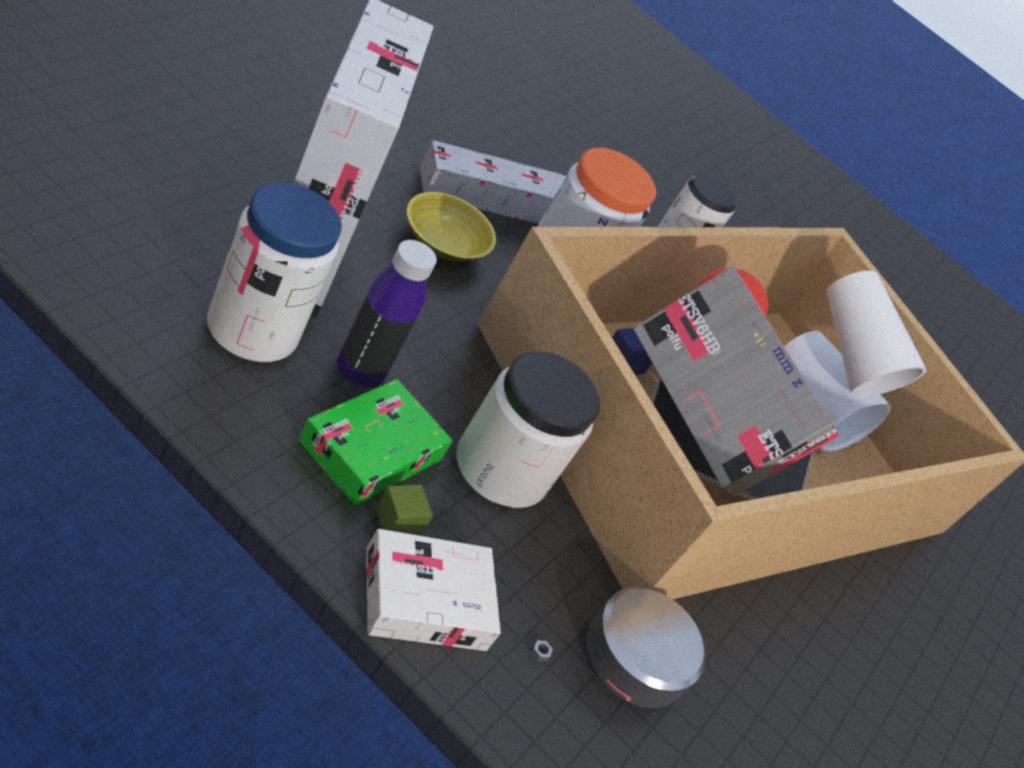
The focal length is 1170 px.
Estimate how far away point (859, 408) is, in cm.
108.9
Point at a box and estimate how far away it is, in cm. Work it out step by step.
Location: (362, 116)
Edge pixels: (309, 143), (378, 172)
Size in the image = √((378 - 309)² + (172 - 143)²) = 75 px
Actual size ≈ 5.4 cm
Depth = focal length × actual size / size in the image = 1170 × 5.4 / 75 = 84.2 cm
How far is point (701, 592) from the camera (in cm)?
95.2
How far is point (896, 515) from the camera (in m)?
1.02
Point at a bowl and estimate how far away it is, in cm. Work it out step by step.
Location: (450, 226)
Edge pixels: (408, 206), (492, 248)
Size in the image = √((492 - 408)² + (248 - 206)²) = 94 px
Actual size ≈ 8.8 cm
Depth = focal length × actual size / size in the image = 1170 × 8.8 / 94 = 109.5 cm
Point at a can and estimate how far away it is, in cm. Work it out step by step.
Location: (645, 647)
Edge pixels: (603, 606), (687, 689)
Size in the image = √((687 - 603)² + (689 - 606)²) = 118 px
Actual size ≈ 8.3 cm
Depth = focal length × actual size / size in the image = 1170 × 8.3 / 118 = 82.3 cm
